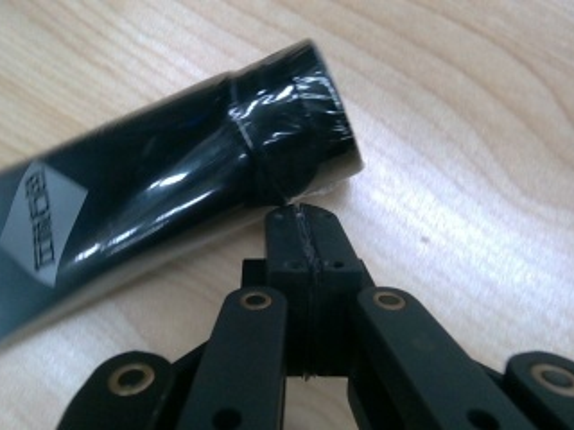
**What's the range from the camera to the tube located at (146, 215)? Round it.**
4 inches

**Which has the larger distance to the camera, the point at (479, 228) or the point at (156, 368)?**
The point at (479, 228)

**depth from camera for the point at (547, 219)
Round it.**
5 inches

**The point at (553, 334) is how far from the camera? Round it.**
5 inches

